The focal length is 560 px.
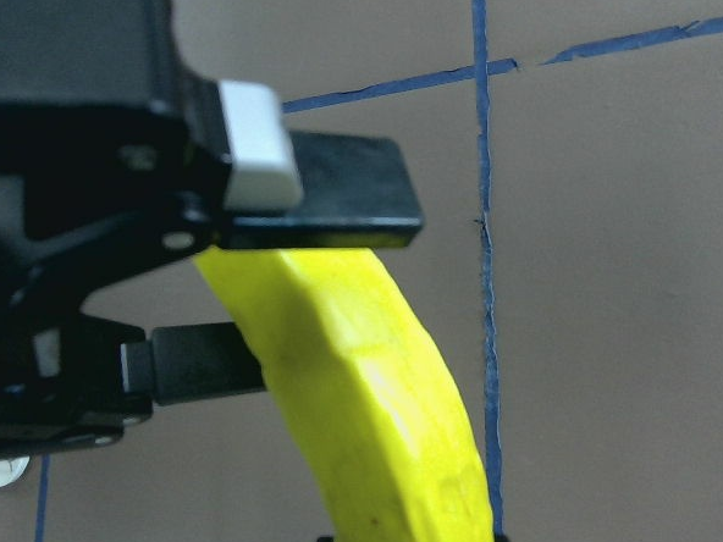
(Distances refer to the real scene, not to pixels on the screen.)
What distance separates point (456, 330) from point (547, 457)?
9.6 centimetres

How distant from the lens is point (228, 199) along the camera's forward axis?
0.299 ft

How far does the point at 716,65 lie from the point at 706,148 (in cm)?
5.3

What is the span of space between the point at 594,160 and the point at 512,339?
127 mm

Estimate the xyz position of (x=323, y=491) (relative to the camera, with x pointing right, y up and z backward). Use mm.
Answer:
(-9, -50, -128)

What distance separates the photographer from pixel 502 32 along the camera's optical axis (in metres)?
0.397

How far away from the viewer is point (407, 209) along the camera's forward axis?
0.111m

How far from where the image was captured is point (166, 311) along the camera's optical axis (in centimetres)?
47.9

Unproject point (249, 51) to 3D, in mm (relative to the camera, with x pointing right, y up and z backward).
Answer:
(-96, 188, -483)

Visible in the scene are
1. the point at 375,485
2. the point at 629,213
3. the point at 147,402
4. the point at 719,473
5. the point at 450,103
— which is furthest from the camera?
the point at 450,103

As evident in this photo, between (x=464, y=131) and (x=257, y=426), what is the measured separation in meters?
0.267

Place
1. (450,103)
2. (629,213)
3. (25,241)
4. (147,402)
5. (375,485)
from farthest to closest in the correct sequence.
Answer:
(450,103)
(629,213)
(147,402)
(375,485)
(25,241)

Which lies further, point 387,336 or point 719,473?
point 719,473

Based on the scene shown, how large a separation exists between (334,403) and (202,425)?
36.2 centimetres

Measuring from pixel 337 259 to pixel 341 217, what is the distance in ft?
0.092

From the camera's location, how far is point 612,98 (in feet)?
1.191

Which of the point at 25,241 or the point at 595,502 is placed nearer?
the point at 25,241

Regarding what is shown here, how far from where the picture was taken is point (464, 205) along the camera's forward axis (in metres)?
0.391

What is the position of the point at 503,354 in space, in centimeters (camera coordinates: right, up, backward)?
(9.2, -5.4, -36.7)

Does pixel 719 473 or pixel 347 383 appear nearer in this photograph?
pixel 347 383

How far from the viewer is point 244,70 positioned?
482mm

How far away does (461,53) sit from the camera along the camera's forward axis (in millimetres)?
408

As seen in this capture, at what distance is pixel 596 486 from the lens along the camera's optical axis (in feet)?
1.103
